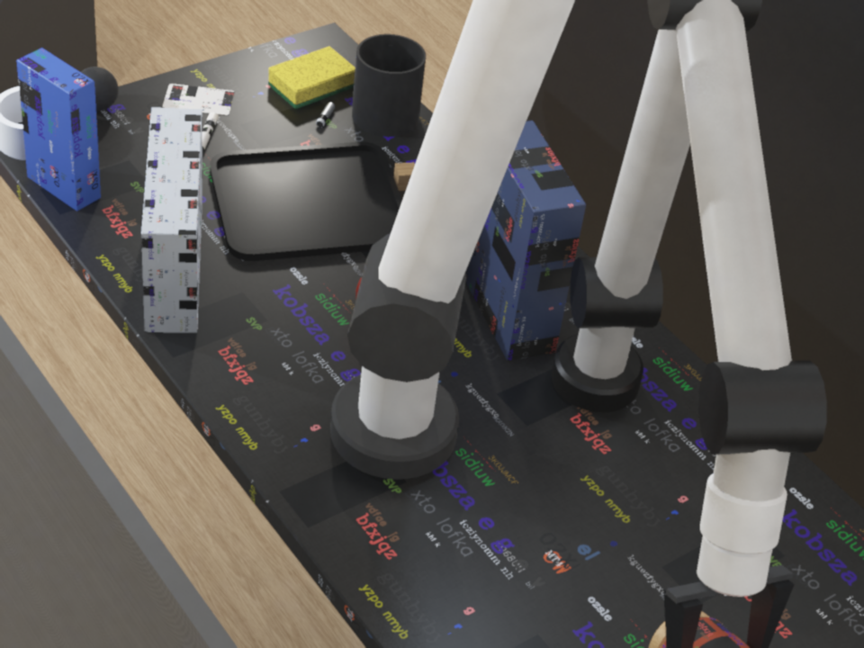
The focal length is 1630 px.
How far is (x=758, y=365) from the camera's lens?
4.258 ft

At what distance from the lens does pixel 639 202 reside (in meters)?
1.582

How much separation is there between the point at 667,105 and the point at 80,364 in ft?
5.921

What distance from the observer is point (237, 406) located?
1736 millimetres

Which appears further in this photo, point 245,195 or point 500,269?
point 245,195

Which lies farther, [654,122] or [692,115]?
[654,122]

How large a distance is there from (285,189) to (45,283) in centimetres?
132.8

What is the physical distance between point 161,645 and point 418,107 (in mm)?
880

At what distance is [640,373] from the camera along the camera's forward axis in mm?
1783

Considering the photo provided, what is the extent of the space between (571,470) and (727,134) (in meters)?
0.488

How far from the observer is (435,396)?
5.505ft

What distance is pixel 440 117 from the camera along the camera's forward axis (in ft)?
4.668

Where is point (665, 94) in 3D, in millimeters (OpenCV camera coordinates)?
(212, -208, 1481)

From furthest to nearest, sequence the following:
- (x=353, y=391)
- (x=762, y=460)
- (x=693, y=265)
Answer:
(x=693, y=265)
(x=353, y=391)
(x=762, y=460)

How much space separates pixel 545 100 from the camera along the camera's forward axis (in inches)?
98.51

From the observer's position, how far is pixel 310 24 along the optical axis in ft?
12.959

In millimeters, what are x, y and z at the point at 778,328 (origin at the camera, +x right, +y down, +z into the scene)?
(279, 3, 1313)
